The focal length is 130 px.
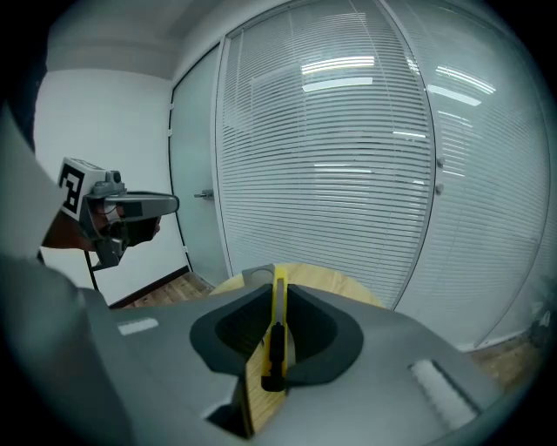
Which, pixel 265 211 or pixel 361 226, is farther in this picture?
pixel 265 211

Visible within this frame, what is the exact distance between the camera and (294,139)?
0.529 metres

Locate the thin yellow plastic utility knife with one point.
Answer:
(279, 307)

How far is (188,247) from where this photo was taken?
1428 millimetres

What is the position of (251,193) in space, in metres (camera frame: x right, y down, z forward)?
(-0.160, -0.152, 0.720)

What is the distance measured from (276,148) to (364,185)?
1.384 ft

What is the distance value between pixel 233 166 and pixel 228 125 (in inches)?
10.73

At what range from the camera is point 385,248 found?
0.455 meters

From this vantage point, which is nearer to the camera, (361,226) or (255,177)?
(361,226)

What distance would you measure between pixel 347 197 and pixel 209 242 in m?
1.130

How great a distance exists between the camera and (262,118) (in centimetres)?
56.7

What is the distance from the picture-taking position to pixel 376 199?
436 mm

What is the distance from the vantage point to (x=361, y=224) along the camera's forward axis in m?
0.487

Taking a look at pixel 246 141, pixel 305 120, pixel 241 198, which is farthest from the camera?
pixel 241 198

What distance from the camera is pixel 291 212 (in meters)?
0.626

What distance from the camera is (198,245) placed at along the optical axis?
1240mm

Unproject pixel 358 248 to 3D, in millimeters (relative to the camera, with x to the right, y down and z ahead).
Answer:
(340, 120, 515)

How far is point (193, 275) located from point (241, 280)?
59.11 inches
